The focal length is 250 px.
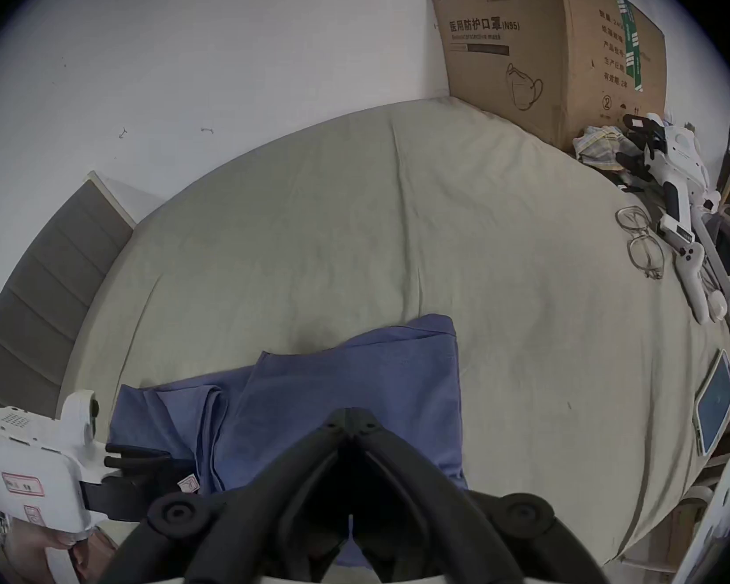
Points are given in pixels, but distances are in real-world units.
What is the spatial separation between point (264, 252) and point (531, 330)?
344 mm

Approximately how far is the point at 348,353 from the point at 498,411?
13.3 cm

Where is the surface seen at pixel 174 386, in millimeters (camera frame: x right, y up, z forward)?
(-239, -116, 238)

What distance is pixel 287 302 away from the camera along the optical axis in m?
0.274

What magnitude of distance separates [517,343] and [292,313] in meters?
0.225

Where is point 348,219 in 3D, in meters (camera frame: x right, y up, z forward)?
(-0.022, 0.101, 0.341)

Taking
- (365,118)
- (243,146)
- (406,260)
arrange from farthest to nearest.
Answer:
(243,146) > (365,118) > (406,260)

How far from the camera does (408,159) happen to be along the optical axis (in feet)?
1.380

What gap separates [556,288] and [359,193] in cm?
30.5

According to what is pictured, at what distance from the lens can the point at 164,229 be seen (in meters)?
0.588

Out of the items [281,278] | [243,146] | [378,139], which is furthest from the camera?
[243,146]

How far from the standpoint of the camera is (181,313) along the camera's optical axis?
1.038 ft

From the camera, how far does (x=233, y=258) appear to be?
0.359 metres

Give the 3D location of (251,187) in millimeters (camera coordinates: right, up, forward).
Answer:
(-269, 255, 529)

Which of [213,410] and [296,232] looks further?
[296,232]

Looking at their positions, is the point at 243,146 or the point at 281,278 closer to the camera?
the point at 281,278

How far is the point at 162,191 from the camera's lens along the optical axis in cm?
80.9

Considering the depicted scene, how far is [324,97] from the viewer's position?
724 millimetres

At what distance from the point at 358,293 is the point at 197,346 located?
0.218 meters

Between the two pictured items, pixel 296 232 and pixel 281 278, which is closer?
pixel 281 278

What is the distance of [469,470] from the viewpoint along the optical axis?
0.140m

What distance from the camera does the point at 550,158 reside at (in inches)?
14.19

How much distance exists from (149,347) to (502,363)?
47.2 cm
